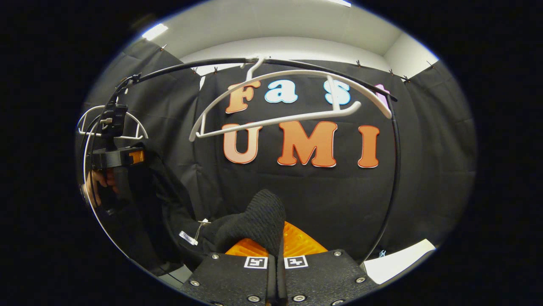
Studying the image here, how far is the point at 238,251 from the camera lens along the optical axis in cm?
7.5

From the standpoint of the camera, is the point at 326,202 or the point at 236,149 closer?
the point at 326,202

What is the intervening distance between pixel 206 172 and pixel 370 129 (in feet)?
4.398

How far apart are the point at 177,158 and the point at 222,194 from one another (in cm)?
49.8

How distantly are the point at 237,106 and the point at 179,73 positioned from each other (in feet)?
2.325

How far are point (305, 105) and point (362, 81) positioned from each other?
0.664 metres

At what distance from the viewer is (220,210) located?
1.059 metres

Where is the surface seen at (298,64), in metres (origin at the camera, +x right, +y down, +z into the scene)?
(0.060, -0.245, 0.249)

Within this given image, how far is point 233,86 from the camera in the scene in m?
1.054

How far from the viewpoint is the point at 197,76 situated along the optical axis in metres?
1.034

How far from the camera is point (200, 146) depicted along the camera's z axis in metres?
1.026

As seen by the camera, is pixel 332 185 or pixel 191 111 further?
pixel 191 111

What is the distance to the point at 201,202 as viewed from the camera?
100.8cm

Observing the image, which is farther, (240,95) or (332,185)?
(240,95)

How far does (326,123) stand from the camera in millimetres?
855

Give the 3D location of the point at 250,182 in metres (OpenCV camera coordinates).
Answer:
(-0.164, 0.224, 0.980)

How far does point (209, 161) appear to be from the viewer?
1054 millimetres
